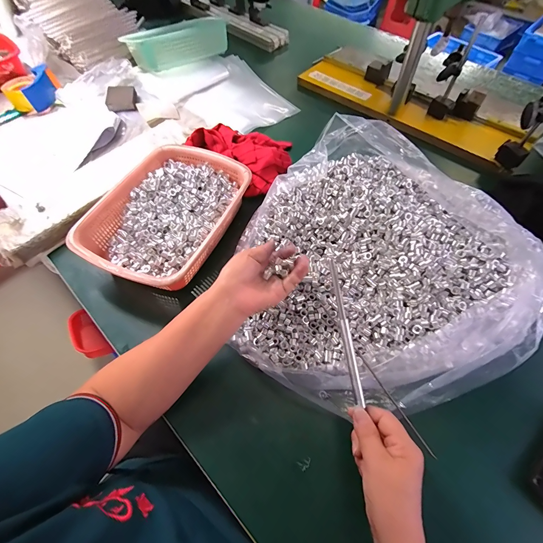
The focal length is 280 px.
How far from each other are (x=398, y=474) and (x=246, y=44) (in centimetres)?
110.5

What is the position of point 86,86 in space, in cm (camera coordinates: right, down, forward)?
(-47.7, -47.6, 72.4)

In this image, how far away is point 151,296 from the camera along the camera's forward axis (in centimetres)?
47.7

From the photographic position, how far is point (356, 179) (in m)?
0.512

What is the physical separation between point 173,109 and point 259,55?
1.218ft

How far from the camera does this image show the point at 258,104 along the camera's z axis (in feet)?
2.537

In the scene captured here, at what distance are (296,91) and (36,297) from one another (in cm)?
153.9

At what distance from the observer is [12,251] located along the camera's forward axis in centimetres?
48.3

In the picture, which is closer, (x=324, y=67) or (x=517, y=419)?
(x=517, y=419)

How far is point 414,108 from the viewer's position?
69.8cm

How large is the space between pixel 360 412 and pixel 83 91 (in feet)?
3.135

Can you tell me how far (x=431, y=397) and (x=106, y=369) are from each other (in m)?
0.404

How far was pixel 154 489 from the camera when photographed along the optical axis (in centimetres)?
27.2

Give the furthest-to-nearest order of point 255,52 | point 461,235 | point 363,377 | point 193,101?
point 255,52 > point 193,101 > point 461,235 > point 363,377

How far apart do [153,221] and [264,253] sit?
0.781ft

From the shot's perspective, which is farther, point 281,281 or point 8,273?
point 8,273

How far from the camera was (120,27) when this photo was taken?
0.888m

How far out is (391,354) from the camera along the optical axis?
38.2 centimetres

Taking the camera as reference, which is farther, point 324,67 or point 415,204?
point 324,67

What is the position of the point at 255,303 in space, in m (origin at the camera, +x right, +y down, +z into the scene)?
(-0.021, 0.040, 0.354)

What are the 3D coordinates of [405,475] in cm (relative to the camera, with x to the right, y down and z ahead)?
(13.6, 20.6, 28.4)

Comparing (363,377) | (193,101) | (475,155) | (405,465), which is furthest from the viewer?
(193,101)

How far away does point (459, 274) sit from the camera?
1.404 ft
